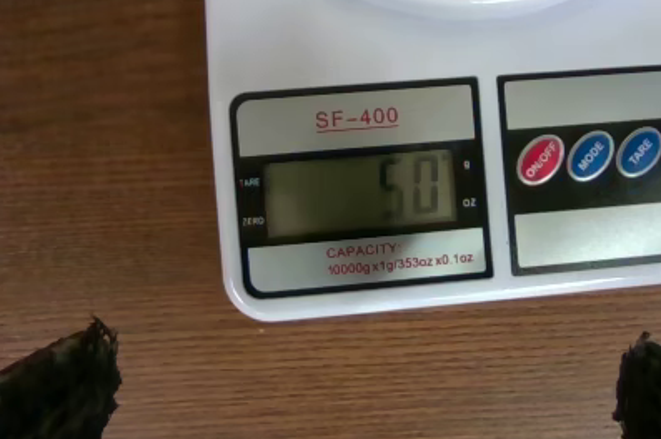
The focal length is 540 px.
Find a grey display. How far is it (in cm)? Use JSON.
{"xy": [388, 190], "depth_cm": 14.9}
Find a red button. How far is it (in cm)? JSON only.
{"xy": [540, 158], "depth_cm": 15.2}
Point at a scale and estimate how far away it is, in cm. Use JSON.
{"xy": [478, 108], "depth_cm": 15.1}
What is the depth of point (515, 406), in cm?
16.1
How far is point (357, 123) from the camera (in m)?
0.15
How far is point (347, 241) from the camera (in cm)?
14.8
